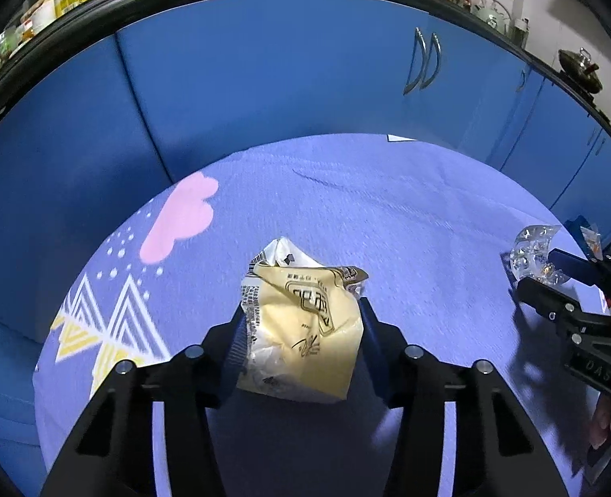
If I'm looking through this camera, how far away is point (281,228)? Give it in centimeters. I'd estimate 15.6 centimeters.
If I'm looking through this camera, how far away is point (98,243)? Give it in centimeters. I'd estimate 19.6 centimeters.
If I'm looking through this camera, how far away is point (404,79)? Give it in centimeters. I'd estimate 27.5 centimeters.
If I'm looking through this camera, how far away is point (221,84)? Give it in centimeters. I'd estimate 17.1 centimeters.
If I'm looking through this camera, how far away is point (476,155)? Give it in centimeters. I'd estimate 74.3 centimeters.
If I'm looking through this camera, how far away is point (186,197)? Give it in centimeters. I'd estimate 17.1 centimeters.
